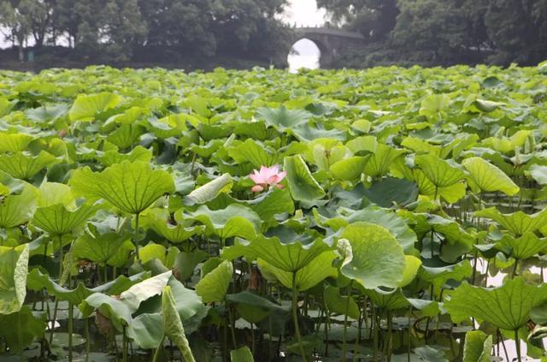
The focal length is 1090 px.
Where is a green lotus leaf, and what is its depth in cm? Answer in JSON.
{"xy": [80, 288], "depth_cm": 481.2}
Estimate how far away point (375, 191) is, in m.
6.437
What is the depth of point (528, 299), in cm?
477.9
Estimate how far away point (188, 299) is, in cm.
486.8
